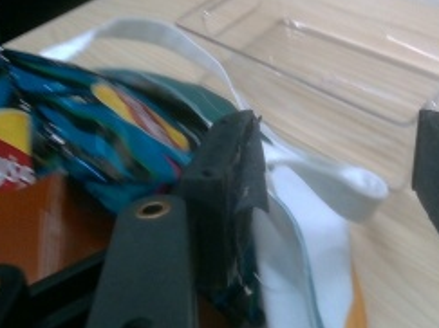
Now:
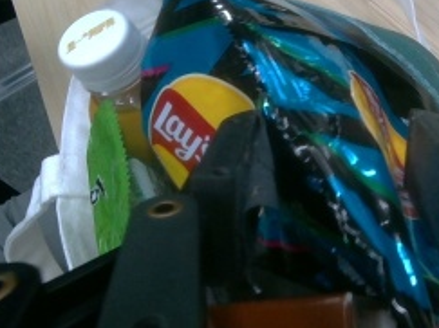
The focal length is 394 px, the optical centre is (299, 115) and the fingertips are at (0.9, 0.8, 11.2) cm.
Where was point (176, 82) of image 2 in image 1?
out of view
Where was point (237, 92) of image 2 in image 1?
[29, 114]
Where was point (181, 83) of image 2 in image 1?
out of view
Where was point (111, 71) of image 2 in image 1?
out of view
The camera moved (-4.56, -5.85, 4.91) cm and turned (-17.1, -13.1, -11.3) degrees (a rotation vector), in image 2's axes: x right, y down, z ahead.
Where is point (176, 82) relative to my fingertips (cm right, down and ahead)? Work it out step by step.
In image 1: out of view, so can't triangulate
Depth ≈ 12.8 cm
Right of the camera = (x - centre x) * depth / focal length = (176 - 299) * 12.8 / 394 = -4.0 cm
Down from the camera = (y - centre y) * depth / focal length = (82 - 115) * 12.8 / 394 = -1.1 cm
Offset = (right, down, depth) - fingertips = (-4.0, -1.1, 12.8) - (0.9, 0.8, 11.2) = (-4.9, -1.9, 1.6) cm
Is that point where the fingertips would close? no
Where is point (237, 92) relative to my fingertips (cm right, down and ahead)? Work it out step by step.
In image 1: (29, 114)
Lens distortion: small
Corrected for the turn = (29, 114) rotated by (17.1, 13.1, 11.3) degrees = (149, -42)
Parallax in y = -42 - 92 = -134 px
Pixels from centre = -42 - 115 = -157 px
Depth = (focal length * move down - pixels from centre * move ahead) / parallax = (394 * (-5.85) - (-157) * 4.91) / (-134) = (-2304.9 - (-770.87)) / (-134) = -1534.03 / (-134) = 11.4 cm
Right of the camera = (x - centre x) * depth / focal length = (237 - 299) * 11.4 / 394 = -1.8 cm
Down from the camera = (y - centre y) * depth / focal length = (92 - 115) * 11.4 / 394 = -0.7 cm
Offset = (right, down, depth) - fingertips = (-1.8, -0.7, 11.4) - (0.9, 0.8, 11.2) = (-2.7, -1.5, 0.2) cm
Is that point where the fingertips would close? maybe
